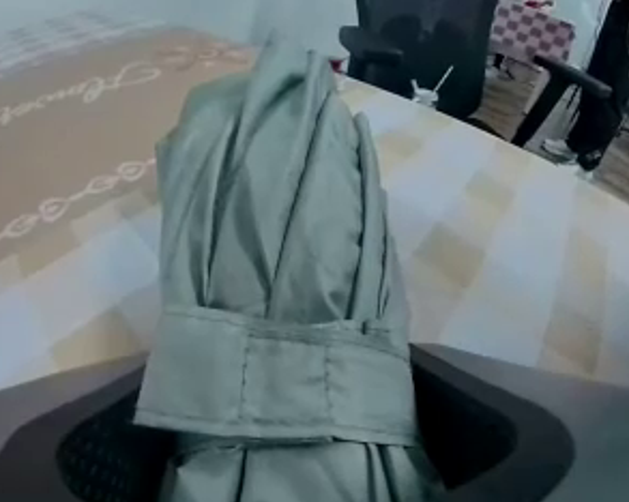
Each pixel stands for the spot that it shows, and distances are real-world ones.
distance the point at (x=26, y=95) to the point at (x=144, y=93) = 13.0 cm
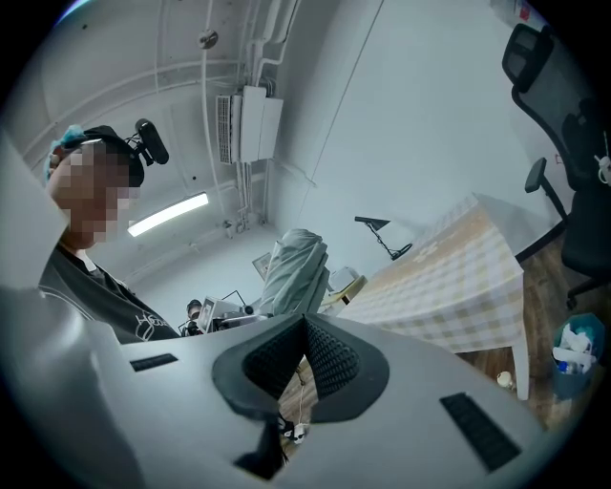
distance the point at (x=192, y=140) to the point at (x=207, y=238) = 191.3 cm
